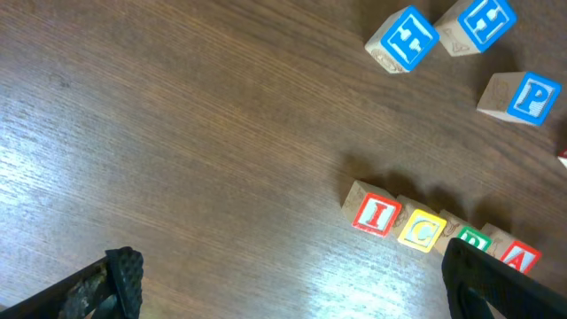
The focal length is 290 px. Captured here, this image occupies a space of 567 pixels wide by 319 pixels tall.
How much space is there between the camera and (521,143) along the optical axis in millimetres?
241

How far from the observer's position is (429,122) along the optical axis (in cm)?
23.1

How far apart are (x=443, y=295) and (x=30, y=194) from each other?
287 millimetres

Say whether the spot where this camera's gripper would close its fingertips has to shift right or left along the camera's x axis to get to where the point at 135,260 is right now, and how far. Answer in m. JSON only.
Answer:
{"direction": "left", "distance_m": 0.044}

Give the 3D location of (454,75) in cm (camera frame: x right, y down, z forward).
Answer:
(13.3, -6.6, 22.3)

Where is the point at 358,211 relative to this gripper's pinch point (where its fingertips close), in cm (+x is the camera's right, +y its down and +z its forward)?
(5.6, 0.4, 11.9)

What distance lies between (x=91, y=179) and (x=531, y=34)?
36.1 cm

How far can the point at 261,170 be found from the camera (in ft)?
0.77

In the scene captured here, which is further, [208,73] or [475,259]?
[208,73]

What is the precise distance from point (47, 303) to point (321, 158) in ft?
0.64

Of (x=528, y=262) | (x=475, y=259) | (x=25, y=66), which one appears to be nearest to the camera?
(x=475, y=259)

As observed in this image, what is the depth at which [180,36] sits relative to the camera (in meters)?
0.20

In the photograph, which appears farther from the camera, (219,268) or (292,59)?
(219,268)

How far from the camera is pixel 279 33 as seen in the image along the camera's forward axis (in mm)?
208

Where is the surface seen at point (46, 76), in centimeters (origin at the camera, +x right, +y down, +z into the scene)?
(-17.2, -6.0, 20.6)

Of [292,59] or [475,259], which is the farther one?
[292,59]

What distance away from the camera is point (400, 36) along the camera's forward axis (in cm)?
18.5

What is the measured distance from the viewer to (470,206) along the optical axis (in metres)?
0.25

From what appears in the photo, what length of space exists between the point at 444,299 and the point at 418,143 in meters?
0.17

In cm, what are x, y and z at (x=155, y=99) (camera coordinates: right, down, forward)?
(-9.6, -4.5, 21.4)

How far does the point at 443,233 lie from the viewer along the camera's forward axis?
0.23 meters

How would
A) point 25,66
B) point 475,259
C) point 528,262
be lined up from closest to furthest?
1. point 475,259
2. point 25,66
3. point 528,262

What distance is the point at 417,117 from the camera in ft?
0.75

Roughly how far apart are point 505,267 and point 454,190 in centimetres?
20.4

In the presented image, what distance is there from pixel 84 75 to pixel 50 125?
48 millimetres

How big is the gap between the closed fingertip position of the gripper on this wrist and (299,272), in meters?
0.18

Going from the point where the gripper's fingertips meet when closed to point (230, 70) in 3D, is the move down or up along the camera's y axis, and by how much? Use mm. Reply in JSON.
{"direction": "up", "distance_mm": 100}
